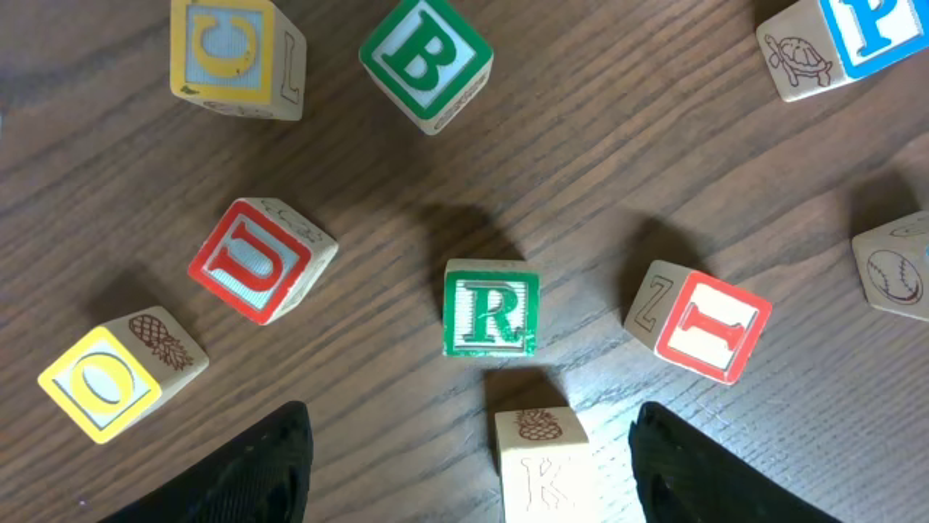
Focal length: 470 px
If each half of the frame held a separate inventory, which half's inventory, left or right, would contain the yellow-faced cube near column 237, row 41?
Left.
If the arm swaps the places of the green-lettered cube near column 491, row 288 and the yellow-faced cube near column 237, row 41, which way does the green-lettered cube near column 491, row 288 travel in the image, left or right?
Left.
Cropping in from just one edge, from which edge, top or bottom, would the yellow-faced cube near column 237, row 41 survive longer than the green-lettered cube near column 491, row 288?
Bottom.
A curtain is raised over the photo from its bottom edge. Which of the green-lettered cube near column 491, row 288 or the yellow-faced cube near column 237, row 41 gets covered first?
The green-lettered cube.
